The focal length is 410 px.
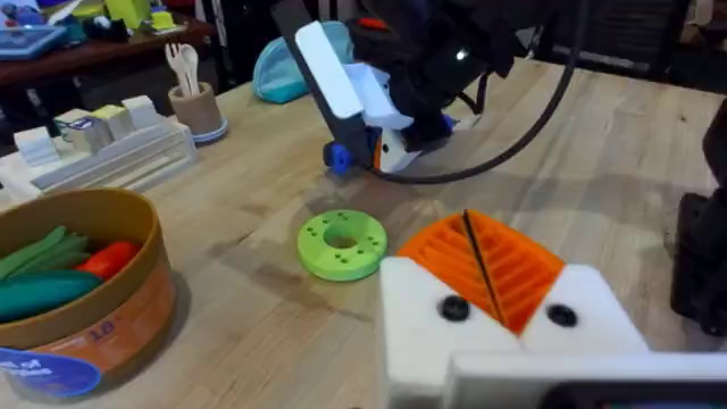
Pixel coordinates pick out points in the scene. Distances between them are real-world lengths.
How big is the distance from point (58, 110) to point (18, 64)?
0.610 ft

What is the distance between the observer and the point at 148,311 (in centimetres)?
29.7

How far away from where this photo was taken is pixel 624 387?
0.09 m

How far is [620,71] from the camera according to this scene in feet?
5.01

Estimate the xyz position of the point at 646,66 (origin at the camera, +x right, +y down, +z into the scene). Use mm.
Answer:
(1021, -506, 1473)

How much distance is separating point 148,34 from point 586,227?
1.46 meters

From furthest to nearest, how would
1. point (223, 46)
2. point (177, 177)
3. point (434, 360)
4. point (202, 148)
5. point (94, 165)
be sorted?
point (223, 46) → point (202, 148) → point (177, 177) → point (94, 165) → point (434, 360)

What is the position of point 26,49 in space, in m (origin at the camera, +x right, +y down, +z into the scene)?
(-0.939, -0.448, 1.164)

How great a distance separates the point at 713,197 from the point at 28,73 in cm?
150.5

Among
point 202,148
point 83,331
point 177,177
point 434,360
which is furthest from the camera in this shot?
point 202,148

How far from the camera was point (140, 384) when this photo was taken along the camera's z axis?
1.012 ft

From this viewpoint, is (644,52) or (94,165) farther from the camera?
(644,52)

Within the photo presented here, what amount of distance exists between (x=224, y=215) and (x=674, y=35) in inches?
63.85

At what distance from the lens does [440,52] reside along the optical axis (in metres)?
0.38

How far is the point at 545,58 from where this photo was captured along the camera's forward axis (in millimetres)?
1713

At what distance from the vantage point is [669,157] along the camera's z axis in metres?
0.56

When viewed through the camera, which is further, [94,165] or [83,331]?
[94,165]

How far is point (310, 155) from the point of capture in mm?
568

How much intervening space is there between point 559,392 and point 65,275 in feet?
0.94

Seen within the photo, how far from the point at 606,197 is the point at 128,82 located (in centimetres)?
289.4

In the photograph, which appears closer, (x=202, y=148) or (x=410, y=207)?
(x=410, y=207)

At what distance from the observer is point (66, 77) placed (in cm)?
124.2

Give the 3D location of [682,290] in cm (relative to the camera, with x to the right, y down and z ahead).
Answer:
(28.5, 7.2, 36.6)
